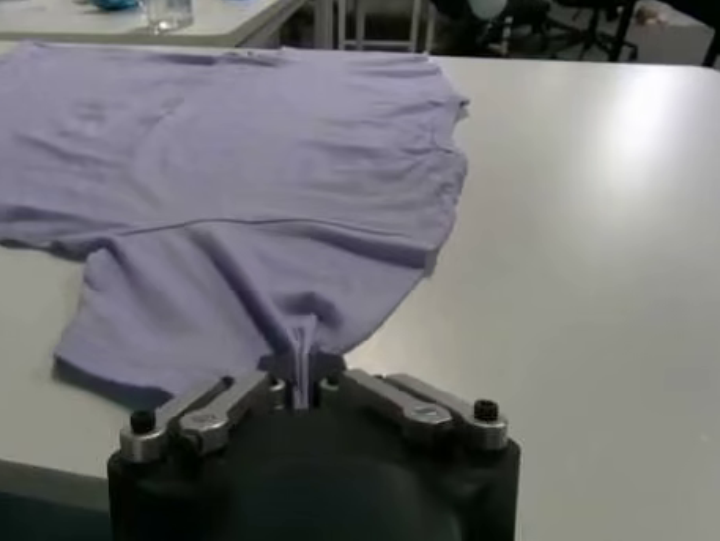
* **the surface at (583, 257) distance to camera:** 311 millimeters.
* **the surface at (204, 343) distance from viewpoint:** 255 millimeters.
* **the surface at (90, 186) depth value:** 359 millimeters.
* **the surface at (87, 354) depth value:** 227 millimeters.
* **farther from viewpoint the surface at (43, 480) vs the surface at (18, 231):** The surface at (18, 231).
